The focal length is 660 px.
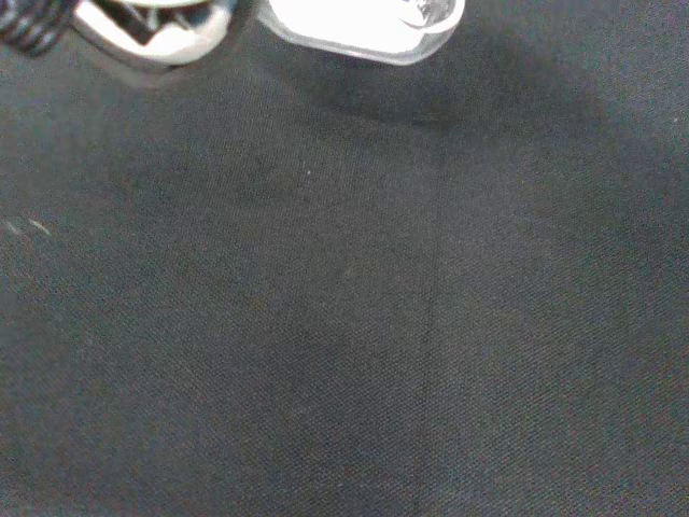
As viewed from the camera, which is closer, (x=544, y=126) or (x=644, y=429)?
(x=644, y=429)

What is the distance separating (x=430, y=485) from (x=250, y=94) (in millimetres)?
114

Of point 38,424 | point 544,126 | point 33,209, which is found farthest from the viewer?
point 544,126

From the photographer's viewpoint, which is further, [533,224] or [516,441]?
[533,224]

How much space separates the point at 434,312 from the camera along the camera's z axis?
16.4 cm

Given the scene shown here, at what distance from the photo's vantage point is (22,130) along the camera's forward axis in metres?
0.176

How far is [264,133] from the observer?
18.1 cm

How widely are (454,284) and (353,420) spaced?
4.3 centimetres

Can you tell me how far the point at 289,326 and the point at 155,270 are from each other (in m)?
0.036

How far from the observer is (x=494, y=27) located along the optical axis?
0.203 meters

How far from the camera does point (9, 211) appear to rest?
0.166m

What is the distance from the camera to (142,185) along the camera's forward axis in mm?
172

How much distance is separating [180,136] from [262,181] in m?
0.026

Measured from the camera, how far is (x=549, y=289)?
0.169 m

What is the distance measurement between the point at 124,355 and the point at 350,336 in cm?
5.3

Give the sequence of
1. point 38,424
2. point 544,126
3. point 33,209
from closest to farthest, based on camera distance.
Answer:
point 38,424, point 33,209, point 544,126

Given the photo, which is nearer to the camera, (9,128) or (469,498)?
(469,498)

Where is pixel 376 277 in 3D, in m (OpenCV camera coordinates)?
(0.007, 0.005, 0.167)

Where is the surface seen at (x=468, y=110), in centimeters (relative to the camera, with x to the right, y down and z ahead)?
(3.5, -4.3, 18.9)

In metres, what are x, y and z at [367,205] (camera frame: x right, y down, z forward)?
(0.005, -0.015, 0.175)

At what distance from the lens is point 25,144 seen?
174 millimetres

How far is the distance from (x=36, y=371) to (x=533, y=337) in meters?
0.118

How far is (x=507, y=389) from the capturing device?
0.518ft
